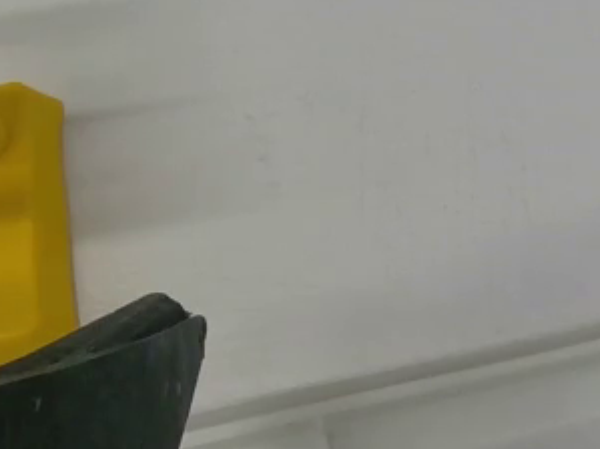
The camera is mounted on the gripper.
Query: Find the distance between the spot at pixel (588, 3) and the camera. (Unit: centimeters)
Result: 26.4
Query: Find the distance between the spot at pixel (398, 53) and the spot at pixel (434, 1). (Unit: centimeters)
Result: 2.4
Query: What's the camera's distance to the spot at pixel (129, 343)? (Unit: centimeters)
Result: 12.7
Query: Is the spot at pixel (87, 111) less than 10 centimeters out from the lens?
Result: No
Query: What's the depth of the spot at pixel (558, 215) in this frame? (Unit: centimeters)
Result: 22.8
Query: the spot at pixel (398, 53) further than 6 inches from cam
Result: Yes
